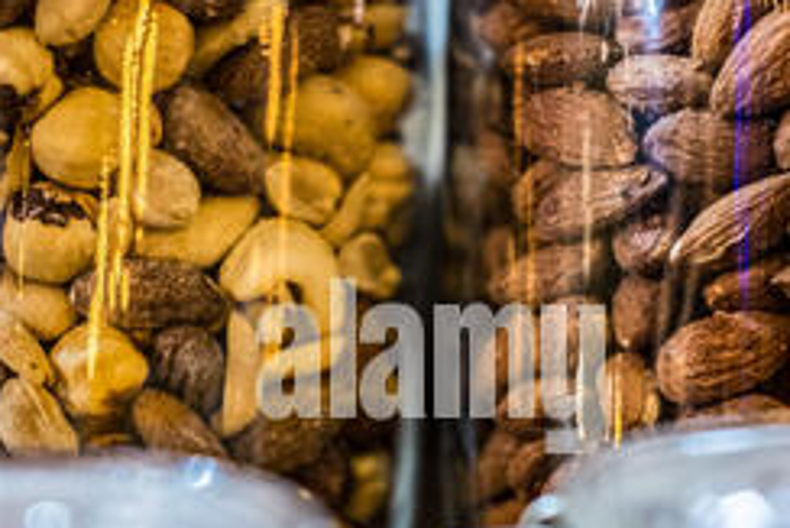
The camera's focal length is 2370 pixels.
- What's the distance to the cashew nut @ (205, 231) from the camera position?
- Estimated at 0.323 m.
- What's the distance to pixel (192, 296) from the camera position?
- Estimated at 0.320 m.
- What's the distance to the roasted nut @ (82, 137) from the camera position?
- Estimated at 0.316 m.
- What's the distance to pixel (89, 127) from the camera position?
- Estimated at 0.316 m.
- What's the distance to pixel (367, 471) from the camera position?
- Estimated at 0.341 m.
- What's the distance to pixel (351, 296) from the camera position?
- Estimated at 0.339 m.
